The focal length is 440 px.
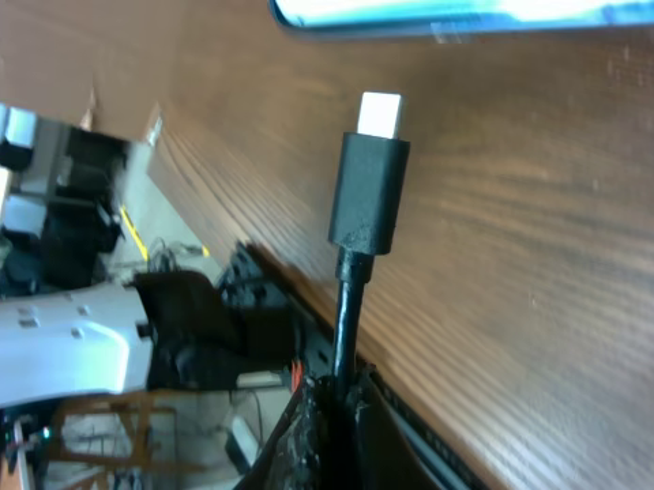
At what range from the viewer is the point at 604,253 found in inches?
10.04

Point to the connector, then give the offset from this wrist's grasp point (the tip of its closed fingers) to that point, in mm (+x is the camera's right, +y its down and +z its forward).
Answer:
[372,162], offset (3, -49, -15)

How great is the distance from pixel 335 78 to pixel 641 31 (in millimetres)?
281

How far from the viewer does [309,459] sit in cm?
6.2

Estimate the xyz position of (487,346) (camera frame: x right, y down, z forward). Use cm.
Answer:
(11.2, 7.1, 30.4)

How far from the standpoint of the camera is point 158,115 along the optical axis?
0.850m

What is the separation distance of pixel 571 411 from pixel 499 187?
154 mm

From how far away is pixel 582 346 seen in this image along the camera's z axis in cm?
25.8

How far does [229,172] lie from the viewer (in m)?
0.616

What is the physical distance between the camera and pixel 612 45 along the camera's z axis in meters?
0.264

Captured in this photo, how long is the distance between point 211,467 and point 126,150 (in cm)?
241.9

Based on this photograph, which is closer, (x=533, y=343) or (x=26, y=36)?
(x=533, y=343)

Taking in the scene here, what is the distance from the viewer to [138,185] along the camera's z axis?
3.093 metres

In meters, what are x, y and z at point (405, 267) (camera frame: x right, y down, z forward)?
(0.066, 0.019, 0.366)

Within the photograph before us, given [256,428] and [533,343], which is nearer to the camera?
[533,343]

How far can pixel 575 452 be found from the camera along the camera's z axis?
25.5cm

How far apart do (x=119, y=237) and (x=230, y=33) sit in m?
3.102

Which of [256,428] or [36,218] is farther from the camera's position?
[36,218]
